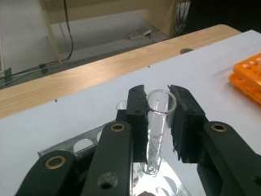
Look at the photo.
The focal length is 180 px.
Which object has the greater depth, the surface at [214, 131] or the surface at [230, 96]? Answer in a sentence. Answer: Checking the surface at [214, 131] against the surface at [230, 96], the farther from the camera turns out to be the surface at [230, 96].
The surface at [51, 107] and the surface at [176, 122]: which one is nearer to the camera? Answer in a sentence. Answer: Looking at the surface at [51, 107] and the surface at [176, 122], what sits nearer the lens is the surface at [176, 122].
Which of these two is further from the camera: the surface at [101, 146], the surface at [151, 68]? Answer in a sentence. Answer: Of the surface at [101, 146] and the surface at [151, 68], the camera is farther from the surface at [151, 68].
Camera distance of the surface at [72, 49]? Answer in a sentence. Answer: The z-distance from the camera to the surface at [72, 49] is 1621 millimetres.
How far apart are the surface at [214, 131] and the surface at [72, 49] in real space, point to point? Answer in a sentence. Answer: The real-world distance between the surface at [214, 131] and the surface at [72, 49] is approximately 1711 millimetres.
